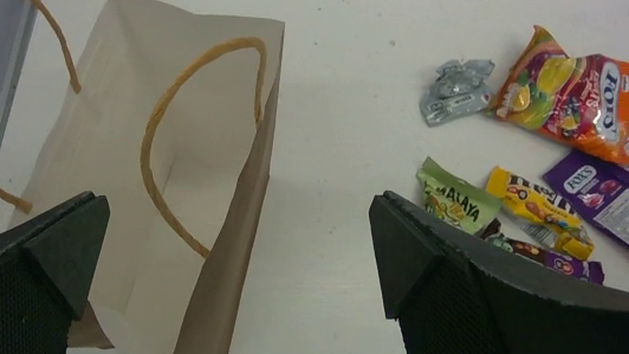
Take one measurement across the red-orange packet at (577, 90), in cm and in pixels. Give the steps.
Real span ≈ 9.9 cm
Edges: (558, 140), (590, 56)
Span in pixels = √((590 − 558)² + (140 − 56)²) = 90 px
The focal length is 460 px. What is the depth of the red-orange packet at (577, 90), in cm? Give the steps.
Depth = focal length × real span / span in pixels = 460 × 9.9 / 90 = 50.6 cm
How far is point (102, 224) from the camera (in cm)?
14.9
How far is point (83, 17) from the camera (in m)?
0.603
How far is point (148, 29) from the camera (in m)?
0.286
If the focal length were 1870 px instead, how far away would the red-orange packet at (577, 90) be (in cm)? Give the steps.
Depth = focal length × real span / span in pixels = 1870 × 9.9 / 90 = 205.7 cm
